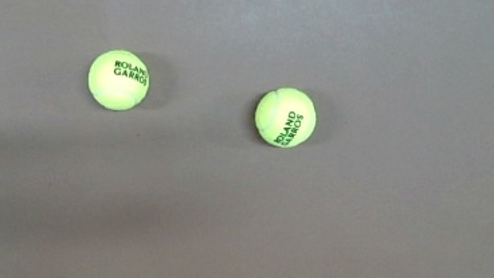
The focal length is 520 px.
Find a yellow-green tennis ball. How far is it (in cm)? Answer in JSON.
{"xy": [120, 79], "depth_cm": 56.9}
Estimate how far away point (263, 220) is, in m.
0.661
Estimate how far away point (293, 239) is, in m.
0.665
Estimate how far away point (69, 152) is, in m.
0.648
